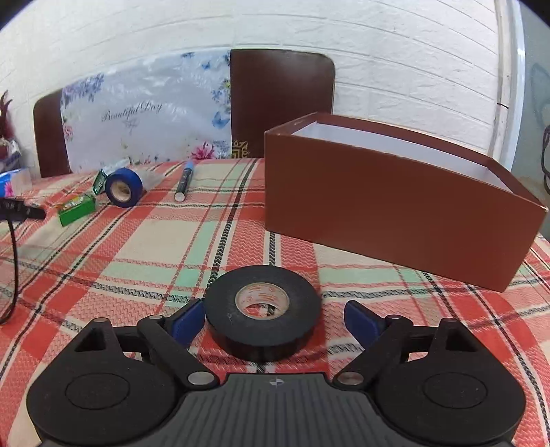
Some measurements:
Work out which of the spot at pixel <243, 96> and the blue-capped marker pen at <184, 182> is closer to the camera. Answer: the blue-capped marker pen at <184, 182>
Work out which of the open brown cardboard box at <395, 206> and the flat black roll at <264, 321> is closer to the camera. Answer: the flat black roll
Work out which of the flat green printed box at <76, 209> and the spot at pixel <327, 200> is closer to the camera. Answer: the spot at pixel <327, 200>
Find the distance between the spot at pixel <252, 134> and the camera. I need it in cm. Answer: approx. 47.6 cm
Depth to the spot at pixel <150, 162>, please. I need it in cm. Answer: approx. 49.8 cm
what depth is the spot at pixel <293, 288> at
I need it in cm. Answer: approx. 17.2 cm
